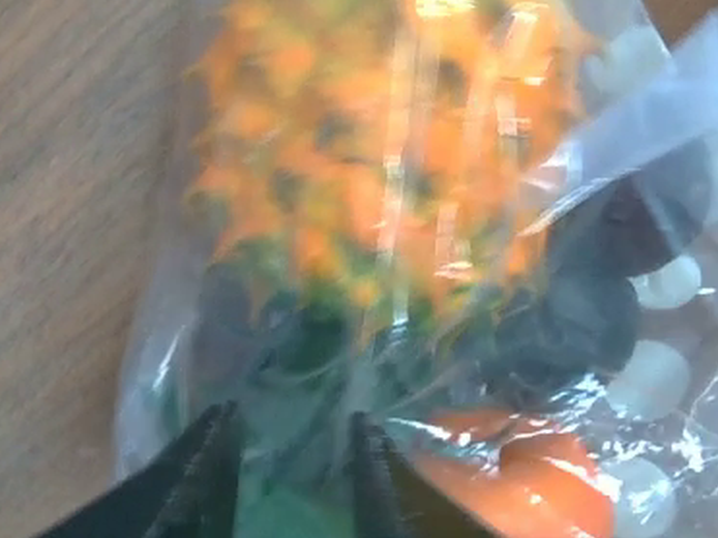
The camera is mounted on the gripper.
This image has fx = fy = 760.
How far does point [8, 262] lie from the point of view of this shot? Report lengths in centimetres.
Approximately 22.6 centimetres
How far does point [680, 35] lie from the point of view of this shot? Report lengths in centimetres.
Approximately 29.1 centimetres
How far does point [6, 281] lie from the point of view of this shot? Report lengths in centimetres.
Approximately 22.6 centimetres
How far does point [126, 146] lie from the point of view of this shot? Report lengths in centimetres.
Approximately 23.5 centimetres
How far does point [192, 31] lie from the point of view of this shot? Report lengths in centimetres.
Approximately 24.0 centimetres
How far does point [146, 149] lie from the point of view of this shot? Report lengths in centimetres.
Approximately 23.7 centimetres
